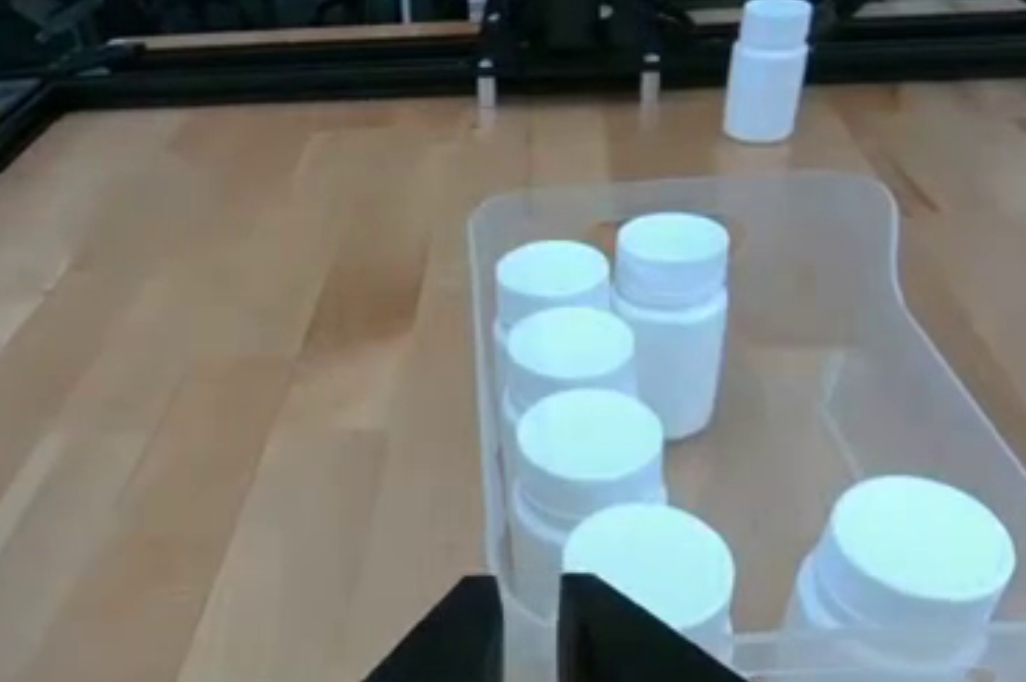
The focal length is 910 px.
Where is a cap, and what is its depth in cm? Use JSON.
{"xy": [554, 272], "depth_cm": 28.5}
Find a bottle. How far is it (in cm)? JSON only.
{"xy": [770, 51], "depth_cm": 49.9}
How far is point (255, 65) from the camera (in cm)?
65.8
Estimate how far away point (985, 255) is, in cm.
41.8
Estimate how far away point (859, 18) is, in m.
0.62
